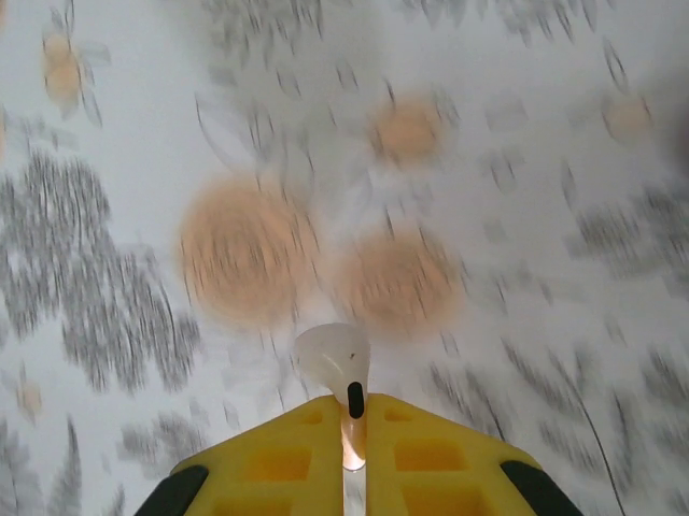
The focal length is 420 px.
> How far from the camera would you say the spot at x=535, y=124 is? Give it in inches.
4 in.
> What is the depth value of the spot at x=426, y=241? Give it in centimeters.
10 cm.
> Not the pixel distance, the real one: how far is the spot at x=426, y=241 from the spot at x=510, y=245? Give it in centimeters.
2 cm.
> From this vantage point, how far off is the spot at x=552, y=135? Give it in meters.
0.10 m.
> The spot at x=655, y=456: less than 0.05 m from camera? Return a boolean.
False
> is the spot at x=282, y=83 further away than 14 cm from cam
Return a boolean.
False
